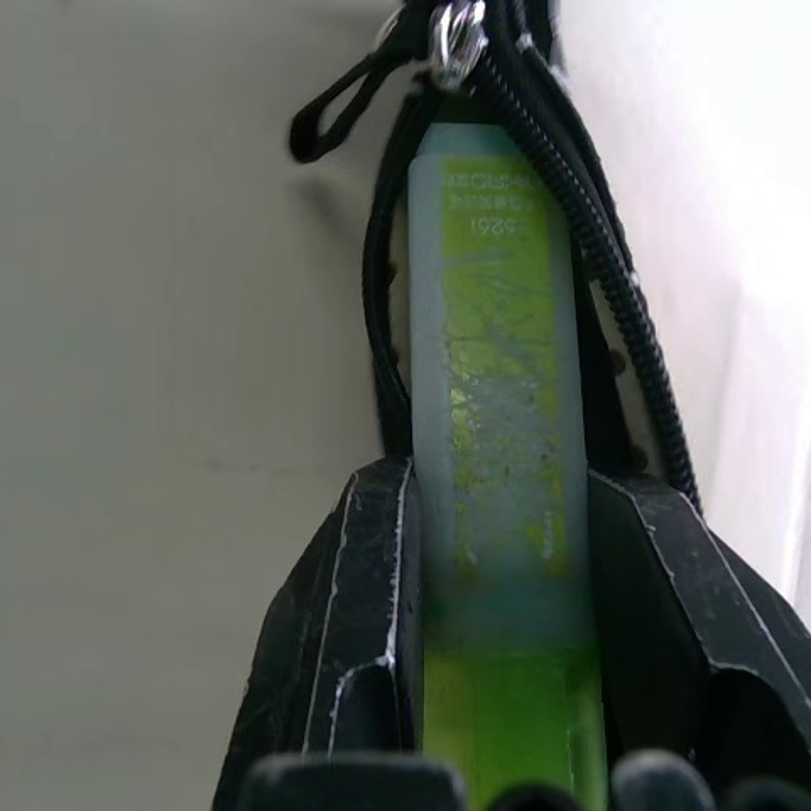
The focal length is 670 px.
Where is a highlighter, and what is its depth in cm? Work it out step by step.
Pixel: (495, 389)
Opposite edges: (416, 471), (585, 465)
Span in pixels = sqrt((585 - 416)^2 + (471 - 465)^2) = 169 px
Actual span ≈ 2.2 cm
Distance = focal length * actual span / span in pixels = 670 * 2.2 / 169 = 8.7 cm
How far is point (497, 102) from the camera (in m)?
0.094
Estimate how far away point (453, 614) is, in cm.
8.3
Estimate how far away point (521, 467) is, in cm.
8.8
